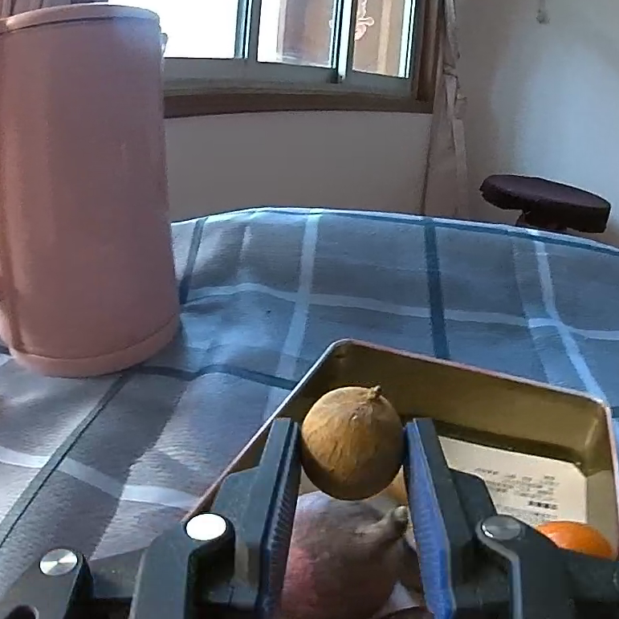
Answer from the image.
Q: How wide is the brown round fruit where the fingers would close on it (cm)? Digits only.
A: 2.4
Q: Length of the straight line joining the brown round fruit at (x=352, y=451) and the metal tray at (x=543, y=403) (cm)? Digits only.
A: 16.6
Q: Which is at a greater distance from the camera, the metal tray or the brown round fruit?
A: metal tray
